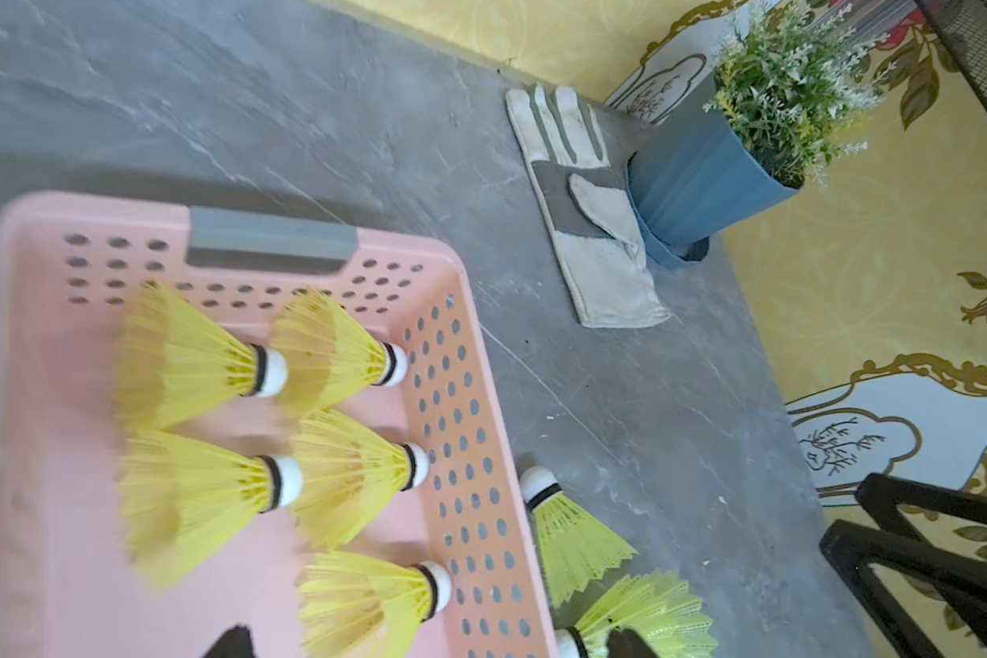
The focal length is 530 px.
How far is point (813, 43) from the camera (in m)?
0.45
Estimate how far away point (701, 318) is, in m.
0.58
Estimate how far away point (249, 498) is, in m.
0.25
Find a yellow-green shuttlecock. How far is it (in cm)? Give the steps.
Pixel: (356, 469)
Edge pixels: (303, 418), (380, 511)
Size in pixels = sqrt((380 - 303)^2 + (511 - 418)^2) = 121 px
Real size ≈ 6.1 cm
Distance = focal length * real size / size in pixels = 530 * 6.1 / 121 = 26.7 cm
